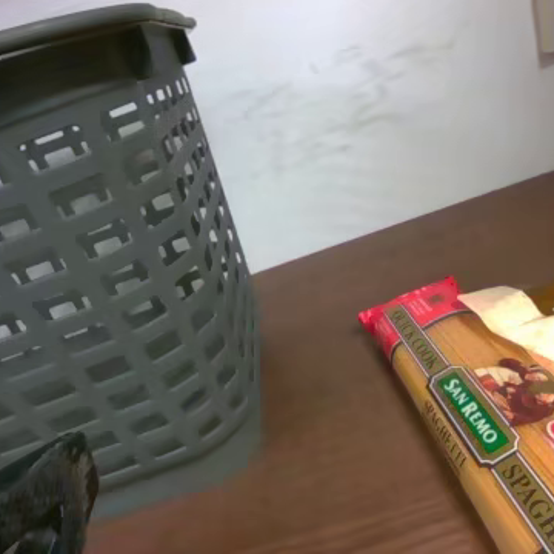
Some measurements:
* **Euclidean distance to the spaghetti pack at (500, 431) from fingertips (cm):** 19.7
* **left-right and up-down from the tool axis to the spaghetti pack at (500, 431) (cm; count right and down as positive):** (8.4, 11.5)
